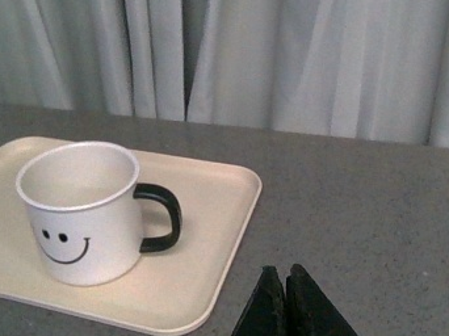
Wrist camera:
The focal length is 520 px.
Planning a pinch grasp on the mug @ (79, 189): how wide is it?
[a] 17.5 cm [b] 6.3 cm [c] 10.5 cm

[c]

